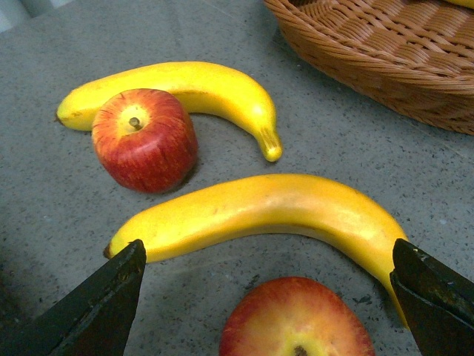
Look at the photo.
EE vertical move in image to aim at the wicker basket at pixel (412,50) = up
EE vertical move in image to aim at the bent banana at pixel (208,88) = up
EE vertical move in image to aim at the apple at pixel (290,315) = down
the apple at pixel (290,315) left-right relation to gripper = right
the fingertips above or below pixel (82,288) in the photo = above
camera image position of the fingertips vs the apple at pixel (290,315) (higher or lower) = higher
